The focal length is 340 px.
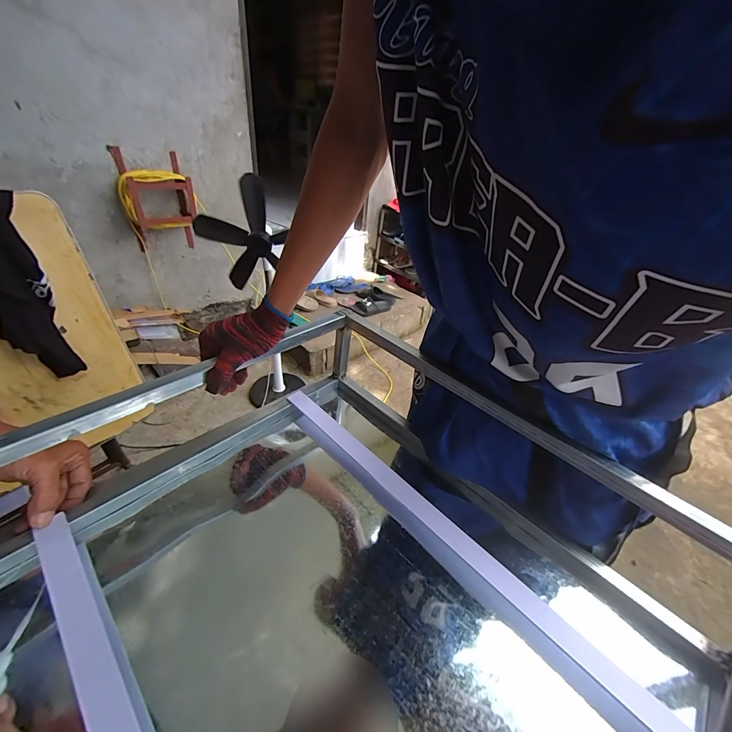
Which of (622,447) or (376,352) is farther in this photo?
(376,352)

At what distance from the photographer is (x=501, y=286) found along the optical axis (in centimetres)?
24.3

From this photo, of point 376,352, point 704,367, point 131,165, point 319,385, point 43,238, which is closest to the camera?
point 704,367

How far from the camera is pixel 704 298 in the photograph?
0.489 feet

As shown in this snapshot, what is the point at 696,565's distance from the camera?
1.166 m

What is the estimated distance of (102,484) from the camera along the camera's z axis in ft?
1.462

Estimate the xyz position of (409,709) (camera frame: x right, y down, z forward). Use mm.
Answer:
(39, 306, 302)

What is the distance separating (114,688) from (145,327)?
1.429 meters

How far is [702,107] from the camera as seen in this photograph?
108 millimetres

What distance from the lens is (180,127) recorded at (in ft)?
4.641

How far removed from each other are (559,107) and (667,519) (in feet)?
1.146

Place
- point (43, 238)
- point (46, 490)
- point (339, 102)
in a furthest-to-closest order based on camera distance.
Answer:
point (43, 238)
point (46, 490)
point (339, 102)

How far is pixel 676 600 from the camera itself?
1.083 m

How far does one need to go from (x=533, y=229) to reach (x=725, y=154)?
7.8 cm

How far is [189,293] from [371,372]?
103.9 centimetres

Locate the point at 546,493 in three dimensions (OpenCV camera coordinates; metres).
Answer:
(0.230, 0.162, 0.431)

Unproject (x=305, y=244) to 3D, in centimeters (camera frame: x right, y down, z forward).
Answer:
(-7.0, -14.1, 39.4)

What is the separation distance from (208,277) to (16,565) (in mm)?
1622

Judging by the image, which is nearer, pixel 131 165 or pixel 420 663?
pixel 420 663

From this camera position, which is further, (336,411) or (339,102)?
(336,411)

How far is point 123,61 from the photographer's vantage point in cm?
121.2

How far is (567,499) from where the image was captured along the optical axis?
411mm

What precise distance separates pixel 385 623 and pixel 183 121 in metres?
1.842
